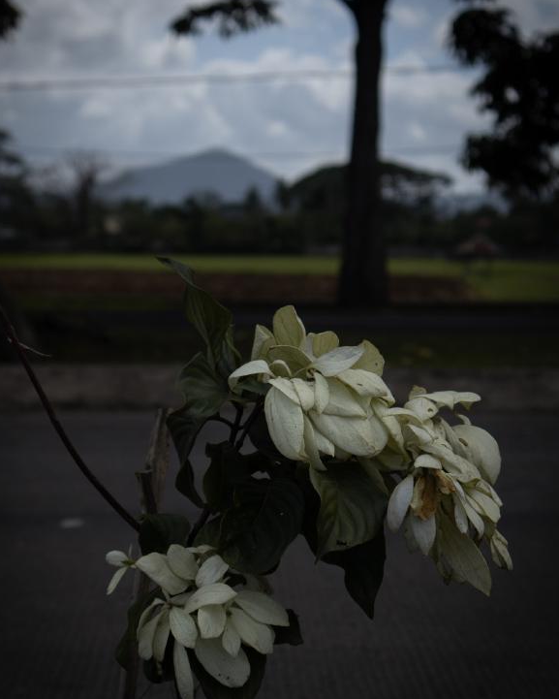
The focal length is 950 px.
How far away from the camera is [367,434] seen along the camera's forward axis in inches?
48.3

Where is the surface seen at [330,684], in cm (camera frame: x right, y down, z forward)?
(15, 98, 278)

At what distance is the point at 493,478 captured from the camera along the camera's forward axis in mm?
1390

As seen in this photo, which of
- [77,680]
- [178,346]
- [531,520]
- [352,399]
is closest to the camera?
[352,399]

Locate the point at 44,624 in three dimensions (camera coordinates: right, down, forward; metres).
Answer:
(-0.80, 0.94, 3.24)

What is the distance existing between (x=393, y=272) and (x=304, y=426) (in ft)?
105

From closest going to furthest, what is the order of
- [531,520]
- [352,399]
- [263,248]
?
1. [352,399]
2. [531,520]
3. [263,248]

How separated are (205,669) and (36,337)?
29.4 ft

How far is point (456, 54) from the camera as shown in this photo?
14.6 meters

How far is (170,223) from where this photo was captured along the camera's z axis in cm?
4766

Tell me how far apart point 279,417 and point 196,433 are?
230 millimetres

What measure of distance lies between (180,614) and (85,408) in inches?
242

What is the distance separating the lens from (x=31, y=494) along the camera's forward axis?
4907 millimetres

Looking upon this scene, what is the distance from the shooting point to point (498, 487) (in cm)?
517

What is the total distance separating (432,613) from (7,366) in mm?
4850

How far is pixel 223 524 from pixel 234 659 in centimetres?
18

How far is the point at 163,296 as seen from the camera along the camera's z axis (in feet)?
67.6

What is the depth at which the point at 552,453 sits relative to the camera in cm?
600

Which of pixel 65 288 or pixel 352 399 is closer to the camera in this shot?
pixel 352 399

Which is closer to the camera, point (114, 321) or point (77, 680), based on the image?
point (77, 680)

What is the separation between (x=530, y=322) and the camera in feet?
49.2

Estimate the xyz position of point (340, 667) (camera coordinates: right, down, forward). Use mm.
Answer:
(186, 967, 2907)

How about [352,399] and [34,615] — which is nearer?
[352,399]
